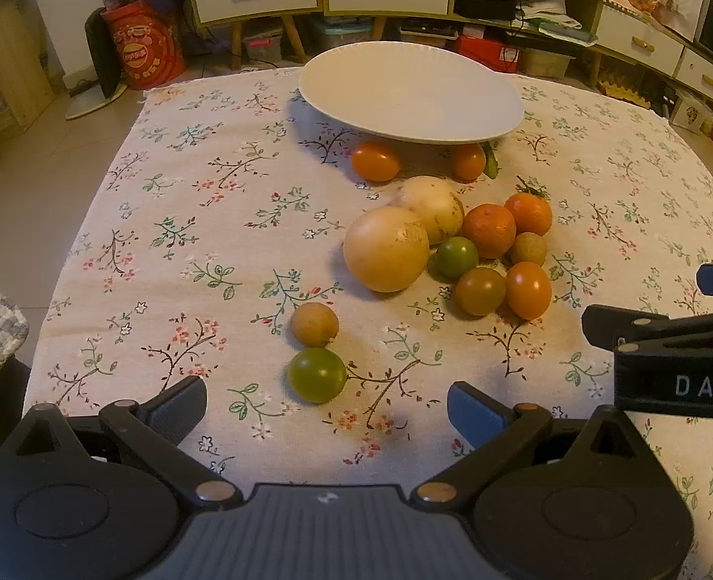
Q1. In this picture, how far from the camera is the point at (252, 169) in cm?
A1. 29.0 centimeters.

Q2. More than 40 centimeters between the camera and the point at (85, 123)? Answer yes or no.
A2. Yes.

Q3. Could you estimate how far the point at (118, 269) is from the camera in cm?
A3. 23.4 centimeters.

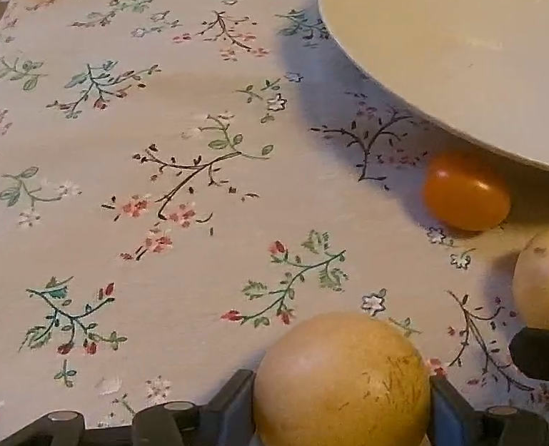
Q4. In this picture, how far from the camera is the point at (76, 352) in cm?
A4. 17.1 centimeters.

Q5. More than 15 centimeters between the camera and the point at (176, 18)? Answer yes or no.
A5. Yes.

Q6. Could you estimate how far the point at (547, 364) is from the camera in cm?
A6. 15.0 centimeters.

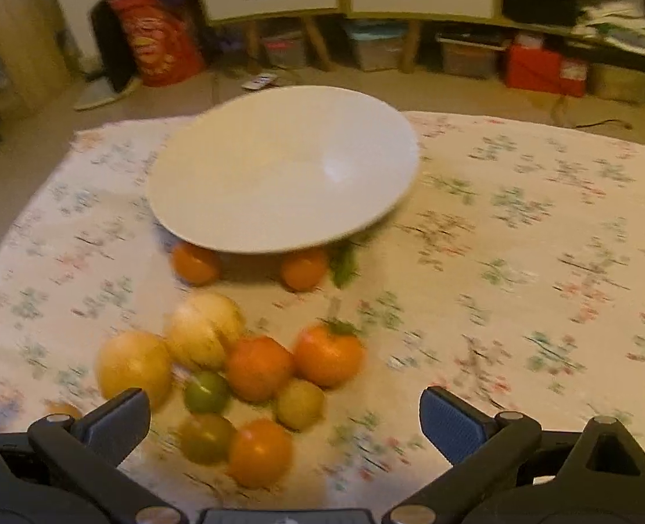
Q7. In this picture, how far from the camera is the point at (440, 160) in cm?
A7. 34.9 centimeters.

Q8. More than 23 centimeters between the camera and the point at (498, 151)? Answer yes or no.
A8. Yes.

Q9. Could you estimate how far the point at (523, 71) is from the camera in cm?
A9. 97.2 centimeters.

